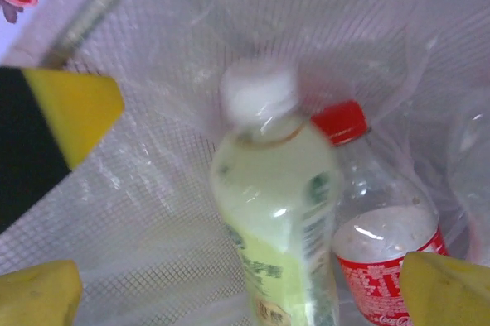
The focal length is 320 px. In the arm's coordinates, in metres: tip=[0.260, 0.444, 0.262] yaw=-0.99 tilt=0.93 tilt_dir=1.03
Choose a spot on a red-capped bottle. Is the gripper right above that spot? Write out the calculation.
Red-capped bottle: at (380, 237)
Going straight down, the gripper lands at: (343, 270)
Error right in the image ≈ 0.025 m
Error up in the image ≈ 0.016 m
Image right, in the arm's axes = (cos(yaw), sin(yaw)) = (cos(-0.99), sin(-0.99)) = (0.549, -0.836)
Image up, in the arm's axes = (-sin(yaw), cos(yaw)) = (0.836, 0.549)
Move = error right × image right + error up × image up = 0.025 × (0.549, -0.836) + 0.016 × (0.836, 0.549) = (0.027, -0.012) m
Target = tip + move = (0.260, 0.444) + (0.027, -0.012) = (0.287, 0.432) m
Length of the move = √(0.027² + (-0.012)²) = 0.030 m
Lined up (within 0.02 m)? 0.030 ≥ 0.02, so no
